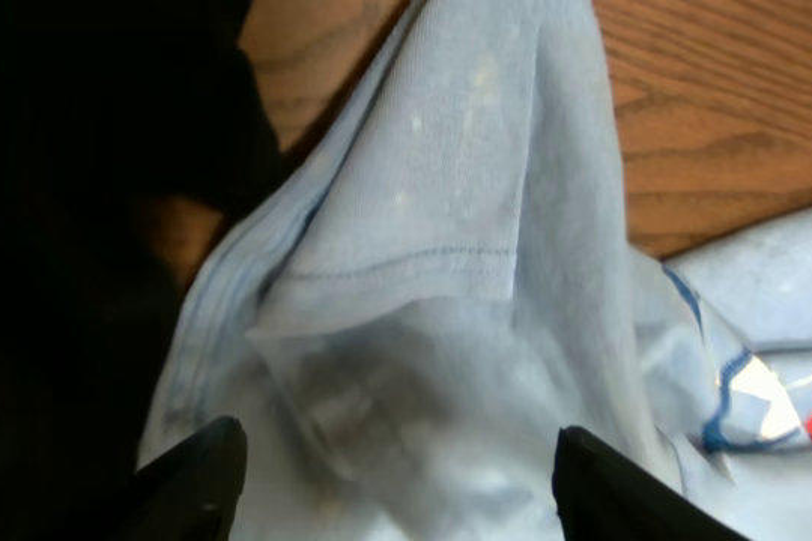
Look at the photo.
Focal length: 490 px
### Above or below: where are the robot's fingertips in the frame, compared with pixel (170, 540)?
above

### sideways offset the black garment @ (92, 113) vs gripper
left by 63 millimetres

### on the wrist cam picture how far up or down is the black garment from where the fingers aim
up by 58 millimetres

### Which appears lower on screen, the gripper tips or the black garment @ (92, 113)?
the gripper tips

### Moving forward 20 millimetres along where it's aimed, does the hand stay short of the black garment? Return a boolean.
true

